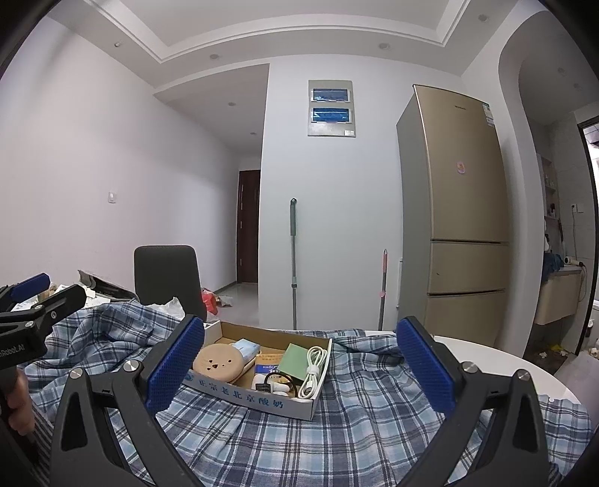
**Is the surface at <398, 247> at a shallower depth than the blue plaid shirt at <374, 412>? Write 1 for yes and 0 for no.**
0

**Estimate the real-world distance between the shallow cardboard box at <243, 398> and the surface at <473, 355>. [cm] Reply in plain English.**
The distance of the shallow cardboard box at <243, 398> from the surface at <473, 355> is about 43.9 cm.

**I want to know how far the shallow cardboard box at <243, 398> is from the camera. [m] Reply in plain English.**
The shallow cardboard box at <243, 398> lies at roughly 0.245 m from the camera.

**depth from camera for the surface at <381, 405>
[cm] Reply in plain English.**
The z-distance from the camera to the surface at <381, 405> is 25.0 cm.

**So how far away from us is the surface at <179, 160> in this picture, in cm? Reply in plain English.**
Relative to the camera, the surface at <179, 160> sits at a depth of 233.1 cm.

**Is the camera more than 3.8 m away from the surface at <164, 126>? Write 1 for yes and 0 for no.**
0

